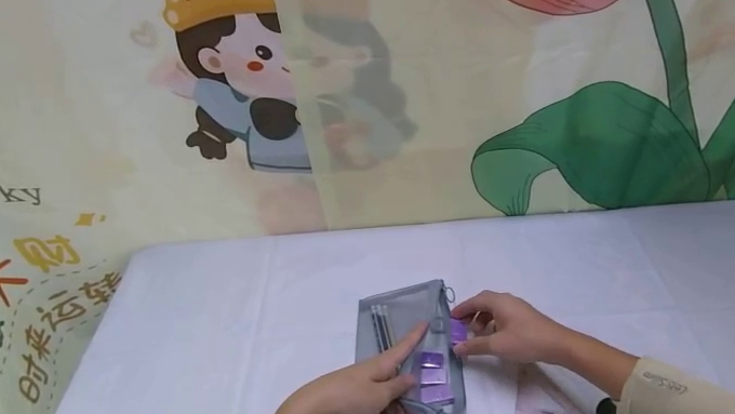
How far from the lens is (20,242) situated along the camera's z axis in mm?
690

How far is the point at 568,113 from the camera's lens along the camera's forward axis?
0.593 metres

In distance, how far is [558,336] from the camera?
0.469m

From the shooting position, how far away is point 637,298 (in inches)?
24.05

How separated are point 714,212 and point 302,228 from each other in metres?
0.632

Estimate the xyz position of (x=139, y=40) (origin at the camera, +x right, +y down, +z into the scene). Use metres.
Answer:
(-0.243, -0.198, 0.575)

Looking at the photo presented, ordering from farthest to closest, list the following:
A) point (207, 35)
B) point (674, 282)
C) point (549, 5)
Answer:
point (674, 282) > point (207, 35) > point (549, 5)

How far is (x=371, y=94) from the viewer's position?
1.927ft

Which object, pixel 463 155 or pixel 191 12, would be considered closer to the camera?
pixel 191 12

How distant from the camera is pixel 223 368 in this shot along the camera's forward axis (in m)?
0.610

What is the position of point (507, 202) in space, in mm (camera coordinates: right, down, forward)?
(207, -7, 735)

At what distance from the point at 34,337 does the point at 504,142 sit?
676 millimetres

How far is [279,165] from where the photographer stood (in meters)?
0.677

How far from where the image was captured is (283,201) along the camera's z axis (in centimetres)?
73.8

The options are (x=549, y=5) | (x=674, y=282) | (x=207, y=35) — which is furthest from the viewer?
(x=674, y=282)

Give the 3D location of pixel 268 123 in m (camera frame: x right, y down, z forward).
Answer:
(-0.117, -0.112, 0.628)

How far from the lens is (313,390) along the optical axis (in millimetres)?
457

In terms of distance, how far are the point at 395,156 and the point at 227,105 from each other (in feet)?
0.697

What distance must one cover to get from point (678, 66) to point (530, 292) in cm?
34.5

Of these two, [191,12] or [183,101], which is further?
[183,101]

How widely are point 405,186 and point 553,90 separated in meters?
0.239

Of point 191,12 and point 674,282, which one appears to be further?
point 674,282

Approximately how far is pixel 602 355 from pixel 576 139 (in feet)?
1.017
